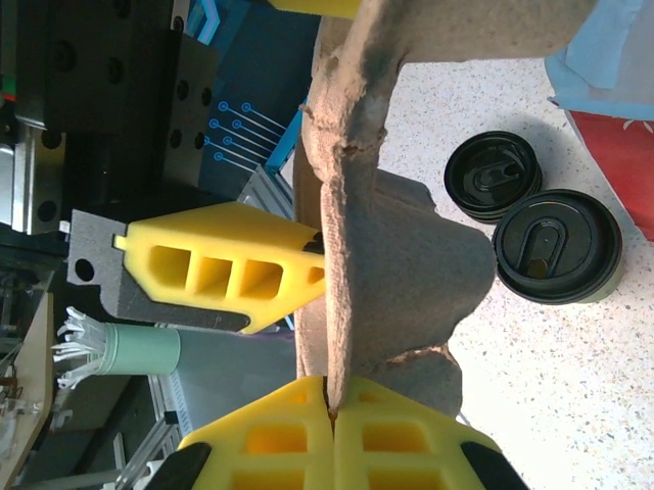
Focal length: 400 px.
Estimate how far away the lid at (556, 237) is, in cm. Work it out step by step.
Physical span ≈ 8.3 cm
Edge pixels: (549, 191), (567, 302)
Span in the image = √((567 - 549)² + (302 - 191)²) = 112 px
Distance from the camera = focal length · physical span / span in the image = 400 · 8.3 / 112 = 29.6 cm
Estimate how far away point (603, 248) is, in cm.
27.3
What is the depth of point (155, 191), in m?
0.135
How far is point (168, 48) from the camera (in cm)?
12.2
